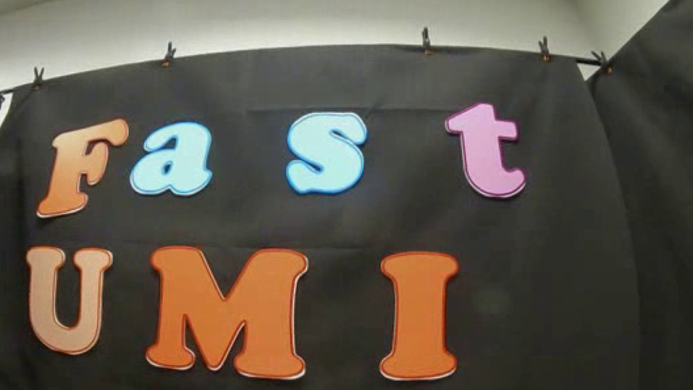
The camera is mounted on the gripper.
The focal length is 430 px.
### Please tell me the depth of the spot at [188, 120] as seen from the camera.
~103.2 cm

### From this vantage point, how far off is the spot at [558, 80]?
~107.9 cm

### Could you figure out which of the spot at [130, 243] and the spot at [202, 5] is farther away?
The spot at [202, 5]

### Please tell me the depth of the spot at [139, 339] as seen from the camera.
~77.5 cm

### the depth at the spot at [374, 244]?
~87.3 cm

### How far away from the viewer does the spot at [387, 226] sit?
~88.8 cm

